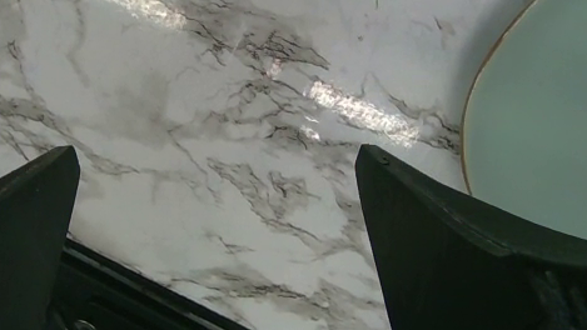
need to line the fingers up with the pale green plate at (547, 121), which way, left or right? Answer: From what I can see, right.
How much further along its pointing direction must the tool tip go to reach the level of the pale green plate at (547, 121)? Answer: It's 7.7 centimetres.
